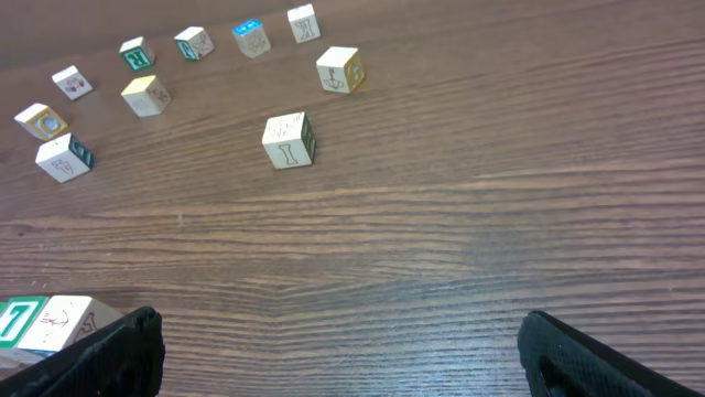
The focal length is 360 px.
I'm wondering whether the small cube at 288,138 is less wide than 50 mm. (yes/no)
yes
